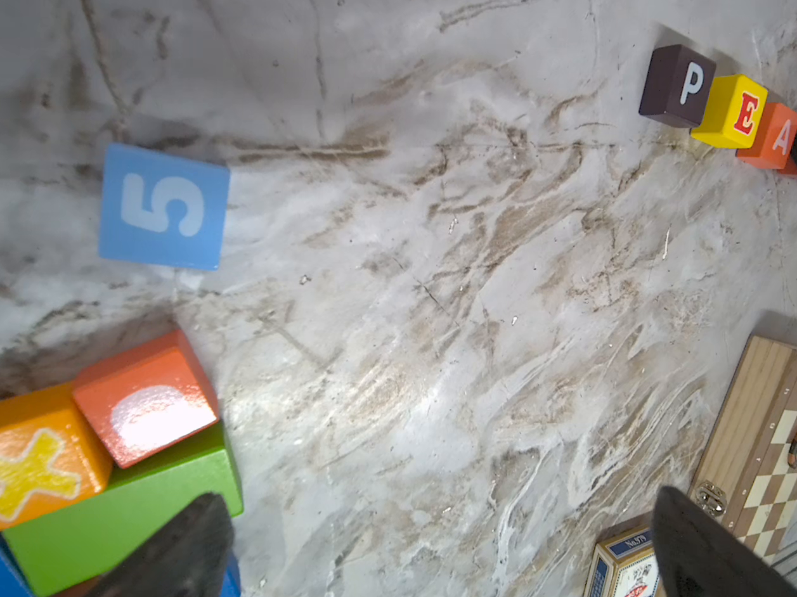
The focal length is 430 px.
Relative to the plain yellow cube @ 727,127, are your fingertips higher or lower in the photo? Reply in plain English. The fingertips are lower in the photo.
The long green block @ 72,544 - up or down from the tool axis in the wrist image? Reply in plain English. Down, in the image.
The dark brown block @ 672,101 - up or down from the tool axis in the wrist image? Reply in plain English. Up, in the image.
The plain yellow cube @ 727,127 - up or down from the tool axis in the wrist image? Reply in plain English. Up, in the image.
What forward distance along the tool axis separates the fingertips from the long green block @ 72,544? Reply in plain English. Approx. 1.9 cm.
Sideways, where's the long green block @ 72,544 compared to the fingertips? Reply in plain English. Close to 11.2 cm left.
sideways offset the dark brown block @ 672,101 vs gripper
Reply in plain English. Roughly 11.1 cm right for the dark brown block @ 672,101.
